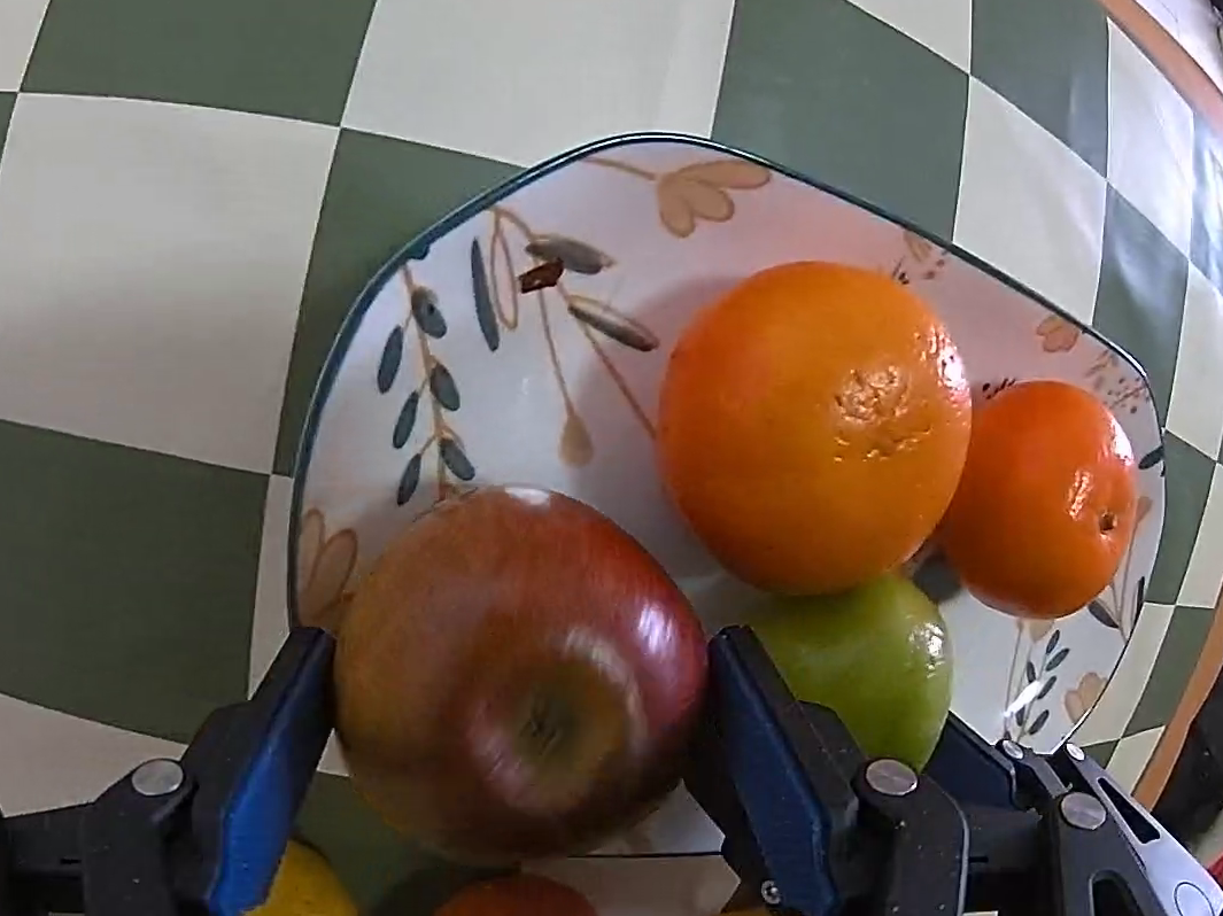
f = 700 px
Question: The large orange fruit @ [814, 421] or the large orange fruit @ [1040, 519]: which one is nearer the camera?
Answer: The large orange fruit @ [814, 421].

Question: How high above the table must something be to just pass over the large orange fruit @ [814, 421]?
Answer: Roughly 5.8 centimeters.

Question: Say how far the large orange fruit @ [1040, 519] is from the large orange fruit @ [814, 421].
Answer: Roughly 8.0 centimeters.

